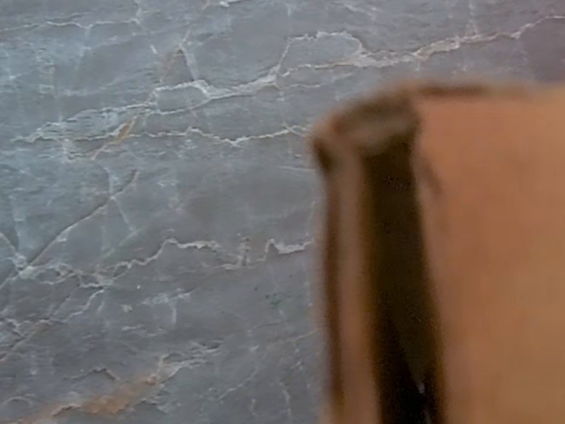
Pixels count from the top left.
What's the range from the camera to the surface at 269,139? A rough figure will do. Spell it out. -> Twenty-two centimetres
Find out if the surface at 16,272 is farther than 51 centimetres from the camera -> No
Please tell me the depth of the surface at 153,208 as seen from the camera. A rough figure will do. Spell it out. -> Twenty-three centimetres
Give the depth of the surface at 384,67 relative to the camera. A rough figure will do. Spell it out. -> Twenty-two centimetres
Please determine how far apart the surface at 134,122 and the surface at 269,139 are. A rough figure will do. Spell it out. -> Five centimetres
